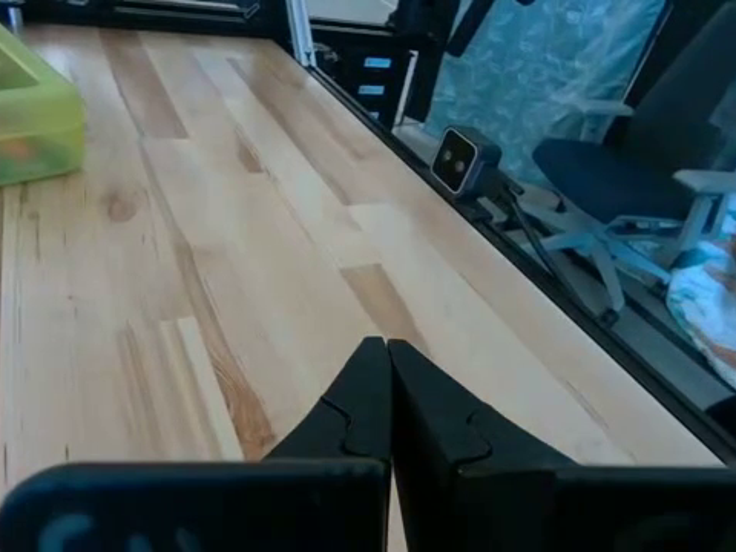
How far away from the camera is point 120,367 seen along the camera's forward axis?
0.728 ft

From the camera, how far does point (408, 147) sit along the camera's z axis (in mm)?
483

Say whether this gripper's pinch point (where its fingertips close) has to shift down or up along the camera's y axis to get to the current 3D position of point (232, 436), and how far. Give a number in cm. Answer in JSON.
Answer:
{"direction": "down", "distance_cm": 4.8}

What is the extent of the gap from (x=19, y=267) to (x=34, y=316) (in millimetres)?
41

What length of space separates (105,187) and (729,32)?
1.62 meters

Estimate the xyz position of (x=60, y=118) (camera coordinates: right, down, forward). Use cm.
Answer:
(-19.8, -10.1, 31.1)

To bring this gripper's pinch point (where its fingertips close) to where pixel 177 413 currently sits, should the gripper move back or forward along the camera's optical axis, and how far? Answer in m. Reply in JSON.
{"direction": "forward", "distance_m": 0.101}

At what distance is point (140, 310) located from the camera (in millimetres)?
251

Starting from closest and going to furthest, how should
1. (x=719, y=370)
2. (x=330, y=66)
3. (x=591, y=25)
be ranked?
1. (x=330, y=66)
2. (x=719, y=370)
3. (x=591, y=25)

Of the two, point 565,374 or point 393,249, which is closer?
point 565,374

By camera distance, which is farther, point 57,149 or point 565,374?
point 57,149

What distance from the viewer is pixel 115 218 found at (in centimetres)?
30.4

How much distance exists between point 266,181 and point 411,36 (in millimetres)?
543

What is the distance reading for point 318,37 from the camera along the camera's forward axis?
718 mm

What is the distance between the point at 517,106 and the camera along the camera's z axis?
190.5 cm

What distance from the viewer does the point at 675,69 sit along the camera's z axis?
143.6 cm

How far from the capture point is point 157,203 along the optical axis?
32.7 cm

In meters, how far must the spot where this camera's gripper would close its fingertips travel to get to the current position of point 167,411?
0.14

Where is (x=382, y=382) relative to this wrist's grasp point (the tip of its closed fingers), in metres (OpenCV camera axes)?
(-0.003, -0.002, -0.028)

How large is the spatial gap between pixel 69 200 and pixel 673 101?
63.14 inches

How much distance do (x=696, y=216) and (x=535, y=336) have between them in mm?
1272

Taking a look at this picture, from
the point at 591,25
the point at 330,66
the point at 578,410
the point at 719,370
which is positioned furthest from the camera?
the point at 591,25

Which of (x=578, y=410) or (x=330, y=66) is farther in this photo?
(x=330, y=66)

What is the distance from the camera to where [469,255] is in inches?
14.16

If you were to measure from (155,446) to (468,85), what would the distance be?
2150 mm

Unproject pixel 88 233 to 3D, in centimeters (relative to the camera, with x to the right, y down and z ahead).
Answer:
(-16.6, -2.5, 28.8)

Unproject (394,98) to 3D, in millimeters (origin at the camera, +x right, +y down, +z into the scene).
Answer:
(44, -298, 841)
